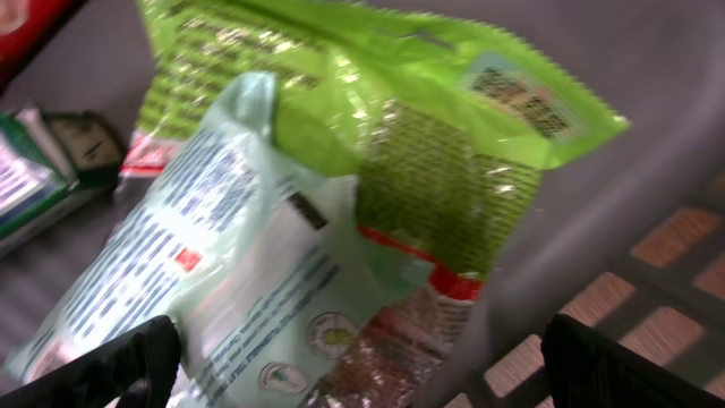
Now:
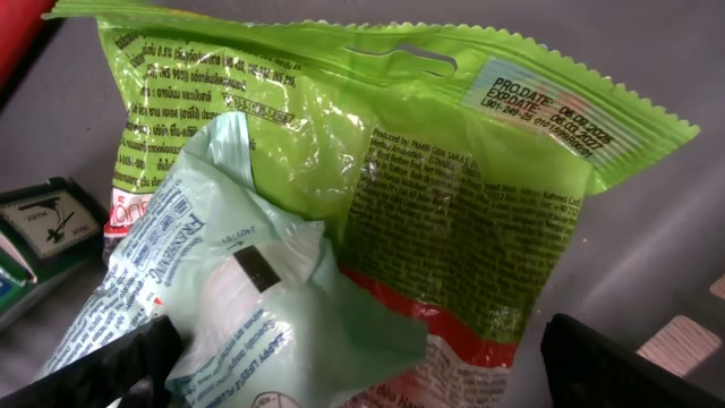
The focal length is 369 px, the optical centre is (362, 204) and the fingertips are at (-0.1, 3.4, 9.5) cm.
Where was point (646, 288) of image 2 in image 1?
[583, 250]
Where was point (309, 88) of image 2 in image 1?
[333, 59]
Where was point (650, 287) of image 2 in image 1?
[587, 250]
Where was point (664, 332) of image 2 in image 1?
[594, 284]
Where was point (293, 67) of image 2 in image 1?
[319, 39]
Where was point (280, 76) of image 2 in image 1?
[308, 45]
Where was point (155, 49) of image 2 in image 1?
[193, 5]
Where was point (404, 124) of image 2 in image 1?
[411, 97]
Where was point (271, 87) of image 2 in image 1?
[299, 54]
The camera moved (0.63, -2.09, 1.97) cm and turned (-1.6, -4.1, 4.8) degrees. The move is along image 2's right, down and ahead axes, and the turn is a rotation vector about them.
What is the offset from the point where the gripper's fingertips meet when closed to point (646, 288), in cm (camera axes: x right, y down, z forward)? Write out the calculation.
In image 1: (583, 250)
Lens distortion: small
Without the rotation = (583, 250) rotated by (1.6, 4.1, -4.8) degrees = (623, 221)
Disparity in y = 221 - 288 = -67 px
Pixels from centre = 221 - 204 = 17 px
Depth = (focal length · move down - pixels from centre · move ahead) / disparity = (369 · (-2.09) - 17 · 1.97) / (-67) = (-771.21 - 33.49) / (-67) = -804.7 / (-67) = 12.0 cm
Right of the camera ≈ 9.4 cm
Down from the camera ≈ 2.8 cm
Offset = (right, down, depth) - fingertips = (9.4, 2.8, 12.0) - (-0.1, 3.4, 9.5) = (9.5, -0.6, 2.5) cm
Between the fingers? no
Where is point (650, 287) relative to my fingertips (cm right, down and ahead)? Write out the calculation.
In image 1: (587, 250)
Lens distortion: small
Without the rotation = (587, 250) rotated by (1.6, 4.1, -4.8) degrees = (627, 221)
Disparity in y = 221 - 287 = -66 px
Pixels from centre = 221 - 204 = 17 px
Depth = (focal length · move down - pixels from centre · move ahead) / disparity = (369 · (-2.09) - 17 · 1.97) / (-66) = (-771.21 - 33.49) / (-66) = -804.7 / (-66) = 12.2 cm
Right of the camera ≈ 9.7 cm
Down from the camera ≈ 2.8 cm
Offset = (right, down, depth) - fingertips = (9.7, 2.8, 12.2) - (-0.1, 3.4, 9.5) = (9.8, -0.6, 2.7) cm
Between the fingers? no
